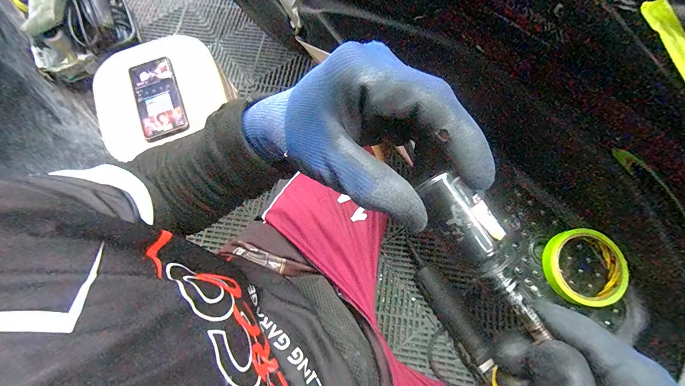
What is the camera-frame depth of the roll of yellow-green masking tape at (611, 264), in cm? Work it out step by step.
Edge pixels: (541, 267), (628, 267)
True size across the line of sight ≈ 11.0 cm
Apparent size = 628 - 541 = 87 px
Focal length ≈ 330 px
Depth = focal length · true size / apparent size = 330 · 11.0 / 87 = 41.7 cm
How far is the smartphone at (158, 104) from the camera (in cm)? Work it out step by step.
Edge pixels: (147, 61), (168, 136)
True size across the line of sight ≈ 14.5 cm
Apparent size = √((168 - 147)² + (136 - 61)²) = 78 px
Depth = focal length · true size / apparent size = 330 · 14.5 / 78 = 61.3 cm
